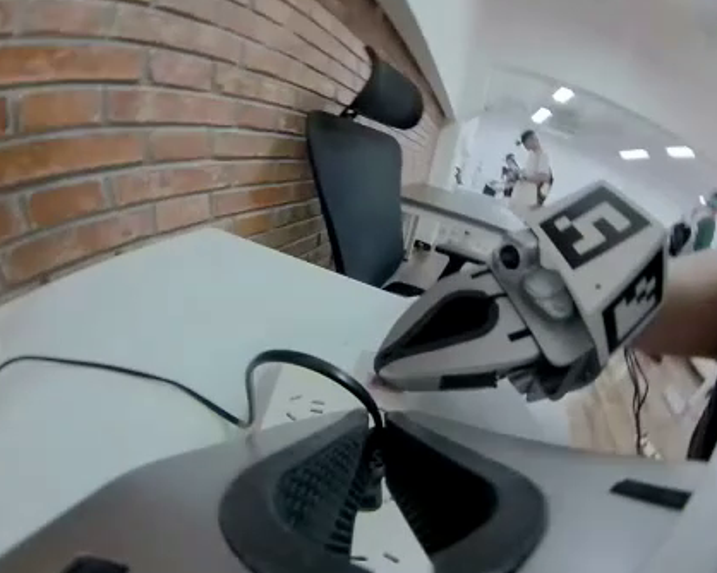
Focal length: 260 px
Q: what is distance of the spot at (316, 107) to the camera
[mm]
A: 619
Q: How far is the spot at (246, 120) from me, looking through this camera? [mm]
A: 446
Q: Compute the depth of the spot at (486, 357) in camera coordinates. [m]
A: 0.141
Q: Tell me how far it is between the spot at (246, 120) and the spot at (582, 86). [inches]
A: 120.5
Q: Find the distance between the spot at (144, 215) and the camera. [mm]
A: 339
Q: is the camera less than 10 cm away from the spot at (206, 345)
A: No.
